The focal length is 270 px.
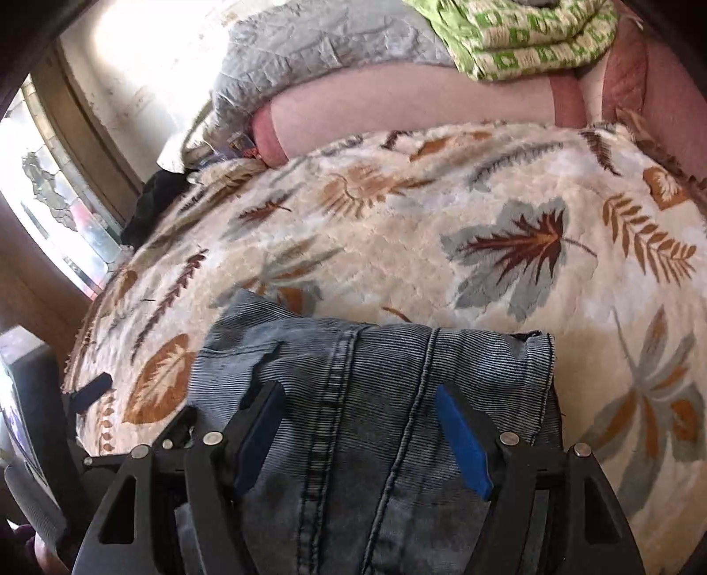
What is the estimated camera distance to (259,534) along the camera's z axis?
95mm

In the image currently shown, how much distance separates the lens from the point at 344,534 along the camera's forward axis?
0.306 feet

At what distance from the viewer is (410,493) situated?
0.10 meters

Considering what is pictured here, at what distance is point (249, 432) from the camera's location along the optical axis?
0.08m

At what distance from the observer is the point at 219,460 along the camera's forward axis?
6.5cm

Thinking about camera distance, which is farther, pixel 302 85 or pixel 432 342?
pixel 302 85

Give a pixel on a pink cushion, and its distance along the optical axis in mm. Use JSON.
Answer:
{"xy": [397, 115], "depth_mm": 443}

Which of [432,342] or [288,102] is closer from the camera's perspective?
[432,342]

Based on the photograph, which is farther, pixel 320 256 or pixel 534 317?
pixel 320 256

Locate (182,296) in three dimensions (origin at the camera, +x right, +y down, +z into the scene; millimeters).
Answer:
(-261, -24, 341)

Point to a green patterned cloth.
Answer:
(525, 40)

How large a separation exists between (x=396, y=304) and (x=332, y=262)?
0.09 meters

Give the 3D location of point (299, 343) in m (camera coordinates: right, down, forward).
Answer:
(-0.033, 0.018, 0.151)

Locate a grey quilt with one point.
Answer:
(318, 58)

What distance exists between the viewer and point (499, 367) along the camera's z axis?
11.6 centimetres

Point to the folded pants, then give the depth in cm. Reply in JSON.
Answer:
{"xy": [376, 398], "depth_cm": 12.1}

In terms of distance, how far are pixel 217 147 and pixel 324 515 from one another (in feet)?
2.68

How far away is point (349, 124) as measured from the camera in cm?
48.1

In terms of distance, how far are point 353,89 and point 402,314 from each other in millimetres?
514

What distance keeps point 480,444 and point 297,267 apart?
255 millimetres

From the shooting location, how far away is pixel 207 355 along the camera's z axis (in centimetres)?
18.1
